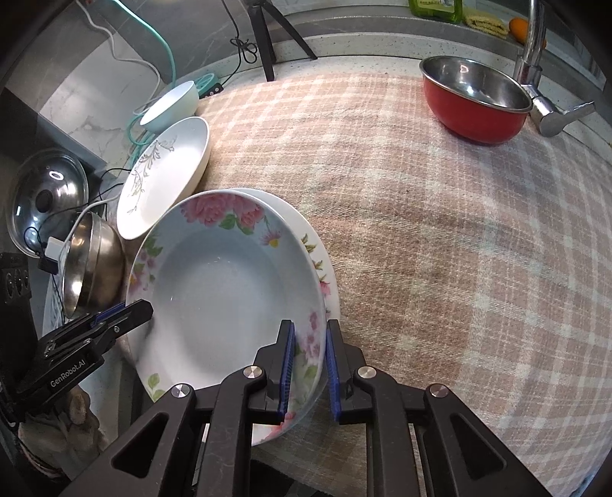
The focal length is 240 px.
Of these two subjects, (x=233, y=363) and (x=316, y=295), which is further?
(x=233, y=363)

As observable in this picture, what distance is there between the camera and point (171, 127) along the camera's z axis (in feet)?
0.847

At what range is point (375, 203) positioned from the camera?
0.547ft

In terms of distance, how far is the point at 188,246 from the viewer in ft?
0.563

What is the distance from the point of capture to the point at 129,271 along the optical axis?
0.796 feet

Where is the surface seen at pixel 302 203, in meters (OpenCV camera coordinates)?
(-0.004, -0.051, 0.188)

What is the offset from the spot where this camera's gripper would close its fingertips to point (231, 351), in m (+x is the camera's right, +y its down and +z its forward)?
(-0.055, 0.025, 0.026)

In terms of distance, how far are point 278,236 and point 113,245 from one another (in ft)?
0.775

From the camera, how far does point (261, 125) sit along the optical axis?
0.234 metres

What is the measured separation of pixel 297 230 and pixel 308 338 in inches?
2.69

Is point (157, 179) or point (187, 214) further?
point (157, 179)

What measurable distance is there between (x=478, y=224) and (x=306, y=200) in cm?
13.7

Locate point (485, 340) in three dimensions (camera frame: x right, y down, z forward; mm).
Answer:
(121, 51, 120)

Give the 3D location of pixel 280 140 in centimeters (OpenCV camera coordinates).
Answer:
(-2.7, -12.8, 21.7)

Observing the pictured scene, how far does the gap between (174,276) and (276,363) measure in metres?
0.138

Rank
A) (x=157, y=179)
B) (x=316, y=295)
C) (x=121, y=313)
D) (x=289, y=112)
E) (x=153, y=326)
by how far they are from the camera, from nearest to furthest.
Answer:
1. (x=316, y=295)
2. (x=121, y=313)
3. (x=153, y=326)
4. (x=289, y=112)
5. (x=157, y=179)

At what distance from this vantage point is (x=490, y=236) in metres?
0.135

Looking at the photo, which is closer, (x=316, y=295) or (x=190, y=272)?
(x=316, y=295)

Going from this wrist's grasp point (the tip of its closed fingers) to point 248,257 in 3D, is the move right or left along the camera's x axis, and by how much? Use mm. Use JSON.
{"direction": "left", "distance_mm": 42}

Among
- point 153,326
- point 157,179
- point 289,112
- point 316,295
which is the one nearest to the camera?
point 316,295

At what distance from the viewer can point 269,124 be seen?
0.231 m

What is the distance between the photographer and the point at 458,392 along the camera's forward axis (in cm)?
11.7

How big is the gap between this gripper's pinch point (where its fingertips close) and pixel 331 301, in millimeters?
21

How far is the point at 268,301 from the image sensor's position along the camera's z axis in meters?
0.150

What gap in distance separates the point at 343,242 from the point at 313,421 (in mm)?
131

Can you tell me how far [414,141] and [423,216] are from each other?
0.250 feet

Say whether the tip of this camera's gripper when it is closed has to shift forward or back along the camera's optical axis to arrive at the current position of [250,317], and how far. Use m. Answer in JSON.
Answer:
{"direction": "forward", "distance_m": 0.026}
